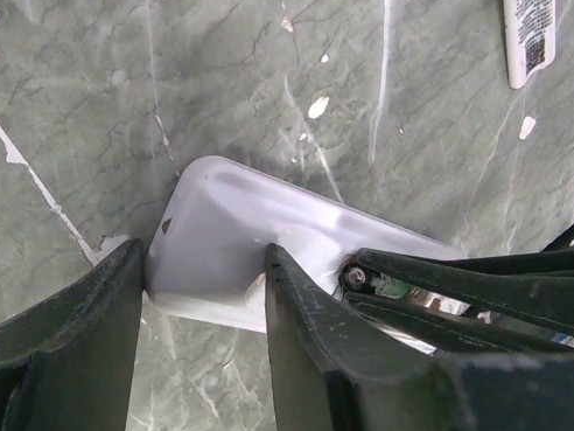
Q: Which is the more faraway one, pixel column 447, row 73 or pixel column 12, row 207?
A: pixel column 447, row 73
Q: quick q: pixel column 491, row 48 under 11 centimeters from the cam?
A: nope
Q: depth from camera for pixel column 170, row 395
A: about 17.9 centimeters
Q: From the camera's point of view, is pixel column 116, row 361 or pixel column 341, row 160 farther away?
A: pixel column 341, row 160
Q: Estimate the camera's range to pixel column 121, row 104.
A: about 13.0 centimeters
